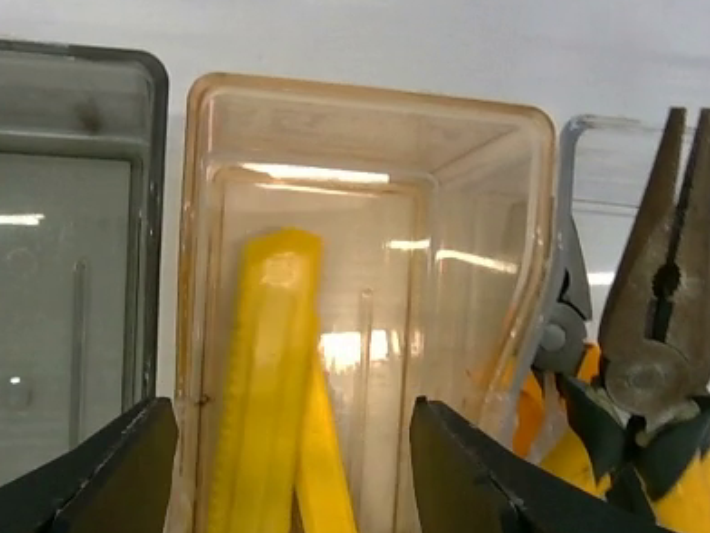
Depth to point (x=162, y=401), please.
=> Around 5.4 inches
How far is point (x=618, y=359) from me, looking through this camera?
=> Around 6.7 inches
What depth would a depth sensor at the camera report for point (x=537, y=256)?
=> Around 6.5 inches
What's the z-distance of point (x=330, y=87) from the camera?
=> Around 6.0 inches
If you measured straight from point (x=546, y=454) to point (x=116, y=345) with a ruler, what would you get?
=> Around 4.8 inches
